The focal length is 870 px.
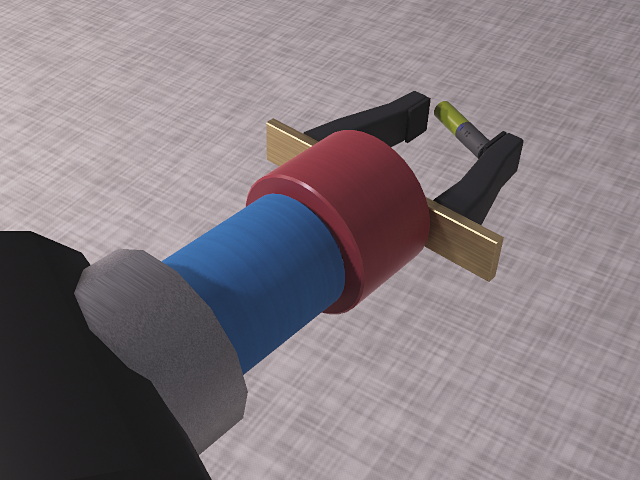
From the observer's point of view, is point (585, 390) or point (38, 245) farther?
point (585, 390)

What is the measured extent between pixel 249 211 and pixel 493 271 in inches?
4.32

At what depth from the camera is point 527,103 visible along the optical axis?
39.26 inches

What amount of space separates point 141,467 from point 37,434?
29 mm

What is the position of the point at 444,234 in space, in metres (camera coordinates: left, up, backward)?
(-0.055, 0.002, -0.382)

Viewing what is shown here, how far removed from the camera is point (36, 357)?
0.258 meters

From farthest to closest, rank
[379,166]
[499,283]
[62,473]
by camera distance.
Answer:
[499,283] > [379,166] > [62,473]

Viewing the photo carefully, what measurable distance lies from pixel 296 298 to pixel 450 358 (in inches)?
16.27

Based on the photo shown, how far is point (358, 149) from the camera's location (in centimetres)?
37.2

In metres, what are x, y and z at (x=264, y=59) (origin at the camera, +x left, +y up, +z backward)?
(0.070, 0.228, -1.093)

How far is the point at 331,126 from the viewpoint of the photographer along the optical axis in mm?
426

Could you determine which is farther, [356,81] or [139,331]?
[356,81]

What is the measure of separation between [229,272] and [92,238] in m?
0.566

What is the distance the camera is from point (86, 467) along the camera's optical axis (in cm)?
22.9

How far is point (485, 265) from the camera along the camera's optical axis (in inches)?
14.73

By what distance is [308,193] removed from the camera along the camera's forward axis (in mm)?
353

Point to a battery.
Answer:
(461, 128)

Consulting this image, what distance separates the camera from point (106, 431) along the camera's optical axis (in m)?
0.242
